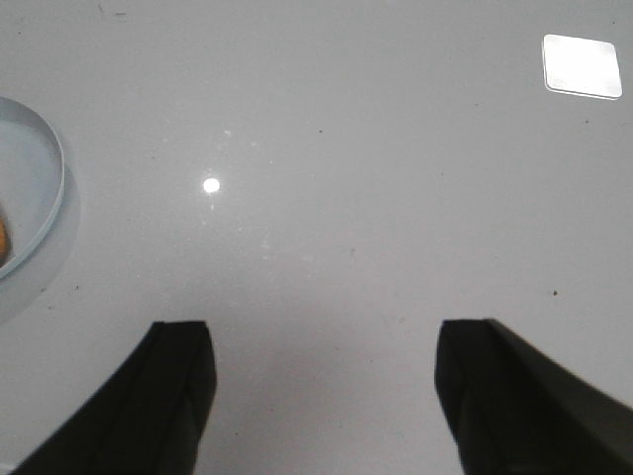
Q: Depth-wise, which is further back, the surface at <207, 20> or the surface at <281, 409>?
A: It's the surface at <207, 20>.
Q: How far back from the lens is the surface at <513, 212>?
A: Approximately 15.3 inches.
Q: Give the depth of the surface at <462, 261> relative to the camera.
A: Its depth is about 14.4 inches.
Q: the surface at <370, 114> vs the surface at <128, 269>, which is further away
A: The farther one is the surface at <370, 114>.
